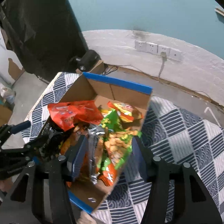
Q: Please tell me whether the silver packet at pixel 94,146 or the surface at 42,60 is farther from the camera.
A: the surface at 42,60
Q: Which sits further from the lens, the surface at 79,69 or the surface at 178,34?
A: the surface at 79,69
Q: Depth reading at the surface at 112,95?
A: 35.2 centimetres
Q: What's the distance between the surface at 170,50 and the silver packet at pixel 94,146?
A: 73.0 centimetres
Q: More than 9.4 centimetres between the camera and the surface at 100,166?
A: yes
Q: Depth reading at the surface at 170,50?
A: 55.1 centimetres
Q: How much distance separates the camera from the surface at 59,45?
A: 66.9 centimetres
